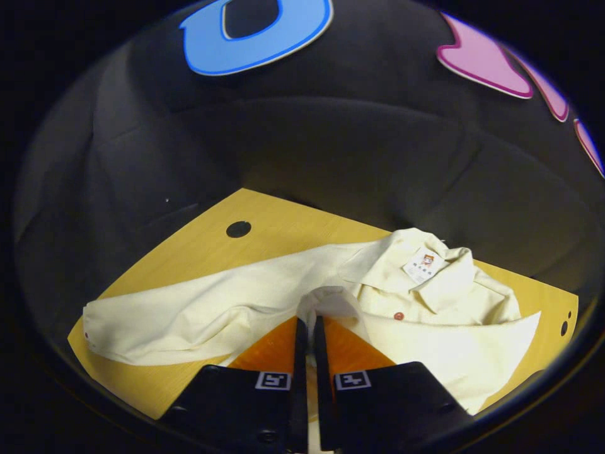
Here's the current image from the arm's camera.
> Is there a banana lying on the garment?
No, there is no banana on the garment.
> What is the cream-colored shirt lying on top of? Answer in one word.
Table
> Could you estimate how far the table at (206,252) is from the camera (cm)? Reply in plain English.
The table at (206,252) sits about 35.2 cm away.
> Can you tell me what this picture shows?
A gripper with orange and black fingers is over a cream-colored garment spread on a yellowish surface, with dark material and colorful letter-like shapes behind it.
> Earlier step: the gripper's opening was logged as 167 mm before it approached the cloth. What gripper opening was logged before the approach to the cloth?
167 mm
